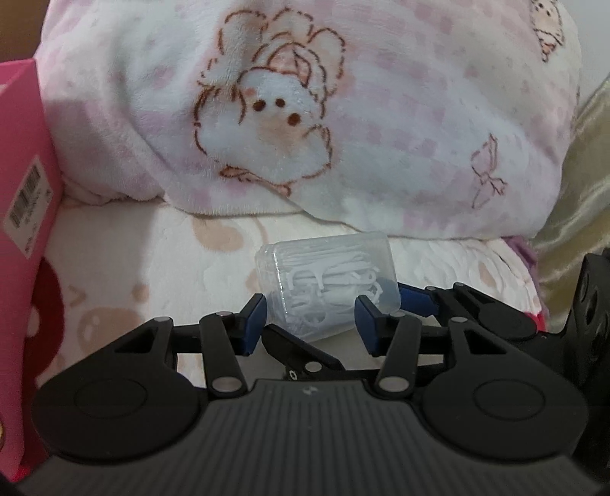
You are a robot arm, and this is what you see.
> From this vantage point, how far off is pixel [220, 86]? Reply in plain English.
Relative to the camera, pixel [220, 86] sits at a depth of 0.153 meters.
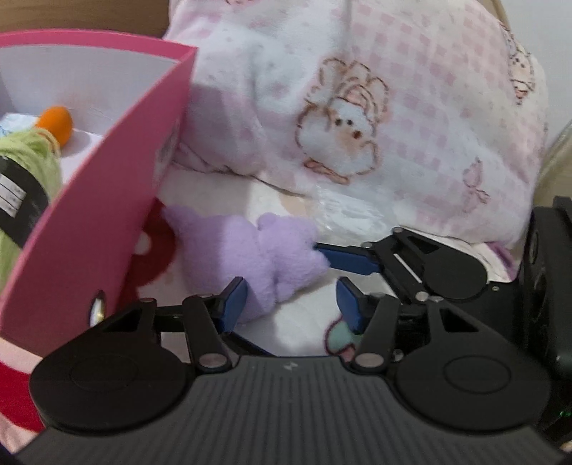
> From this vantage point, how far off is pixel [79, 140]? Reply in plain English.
Relative to the camera, pixel [79, 140] sits at a depth of 0.199 meters.
